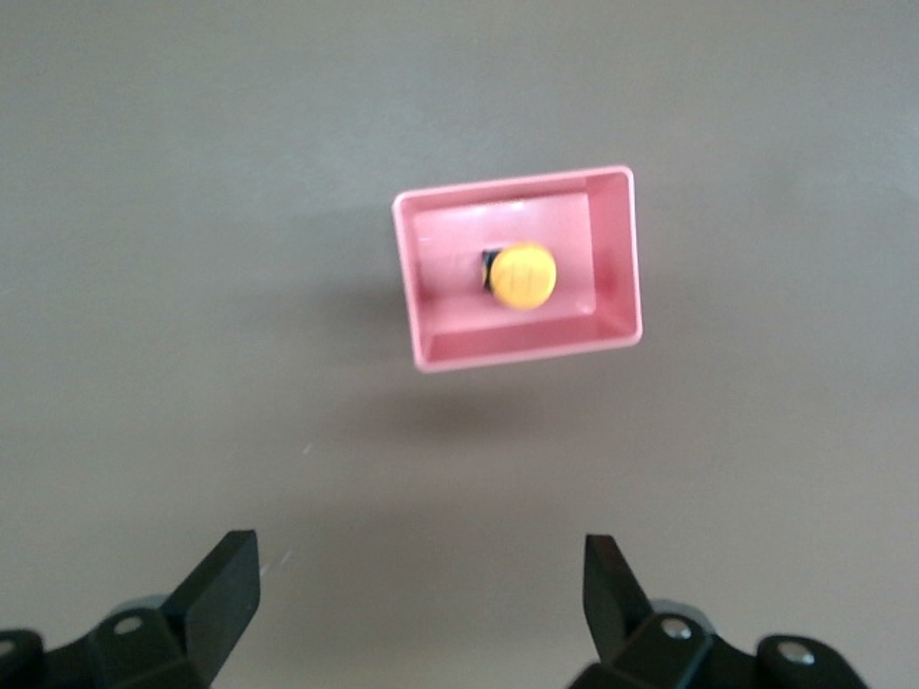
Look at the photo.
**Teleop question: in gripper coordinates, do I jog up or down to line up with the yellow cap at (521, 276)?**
Move up.

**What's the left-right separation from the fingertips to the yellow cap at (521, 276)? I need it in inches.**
1.9 in right, approximately.

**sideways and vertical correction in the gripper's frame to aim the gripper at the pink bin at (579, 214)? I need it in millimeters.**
You'd move 98 mm right and 127 mm up.

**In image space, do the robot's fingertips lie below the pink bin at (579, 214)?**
Yes.

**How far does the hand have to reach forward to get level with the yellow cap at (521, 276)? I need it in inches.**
6.9 in along the approach axis.

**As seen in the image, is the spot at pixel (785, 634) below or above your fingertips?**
In the image, the spot at pixel (785, 634) is below the fingertips.

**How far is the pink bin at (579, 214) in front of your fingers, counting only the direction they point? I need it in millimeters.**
256 mm or so.

